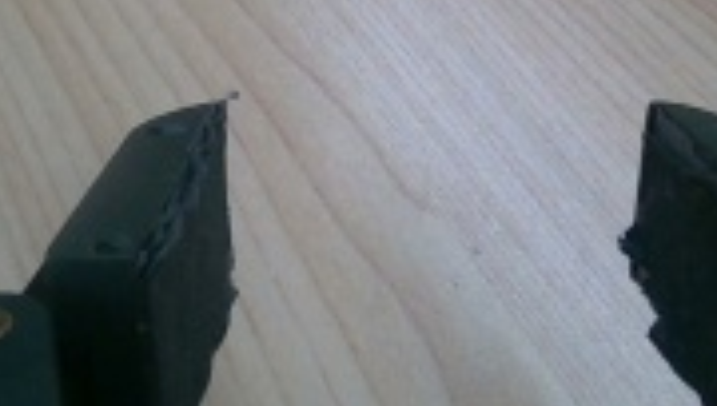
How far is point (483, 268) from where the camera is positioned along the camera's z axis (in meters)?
0.175

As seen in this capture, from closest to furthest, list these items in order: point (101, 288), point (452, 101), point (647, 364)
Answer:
point (101, 288) → point (647, 364) → point (452, 101)

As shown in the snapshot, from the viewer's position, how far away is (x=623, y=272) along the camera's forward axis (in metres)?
0.171

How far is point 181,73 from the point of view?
0.202 m

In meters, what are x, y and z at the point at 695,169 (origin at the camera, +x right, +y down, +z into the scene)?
(0.033, -0.003, 0.086)

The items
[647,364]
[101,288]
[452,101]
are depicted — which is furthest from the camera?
[452,101]

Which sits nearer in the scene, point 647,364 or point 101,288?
point 101,288

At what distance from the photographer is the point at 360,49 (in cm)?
19.7

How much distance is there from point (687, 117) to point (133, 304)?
61 mm

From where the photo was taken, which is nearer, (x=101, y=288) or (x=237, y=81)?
(x=101, y=288)

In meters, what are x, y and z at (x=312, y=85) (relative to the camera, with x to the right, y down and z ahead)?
(-0.010, -0.027, 0.196)

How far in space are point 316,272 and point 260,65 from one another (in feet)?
0.171

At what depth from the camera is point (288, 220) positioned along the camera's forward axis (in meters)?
0.185

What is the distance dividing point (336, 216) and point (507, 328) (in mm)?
42

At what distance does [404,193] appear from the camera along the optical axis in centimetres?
18.3

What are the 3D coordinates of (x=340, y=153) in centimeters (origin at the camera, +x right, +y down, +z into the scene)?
(-0.4, -1.1, 18.8)

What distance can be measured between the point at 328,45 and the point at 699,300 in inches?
5.05

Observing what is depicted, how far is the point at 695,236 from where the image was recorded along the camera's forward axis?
86 mm

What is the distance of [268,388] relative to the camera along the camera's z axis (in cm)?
17.3

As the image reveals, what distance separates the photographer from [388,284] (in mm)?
177

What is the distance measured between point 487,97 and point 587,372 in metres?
0.061

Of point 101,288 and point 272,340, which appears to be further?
point 272,340
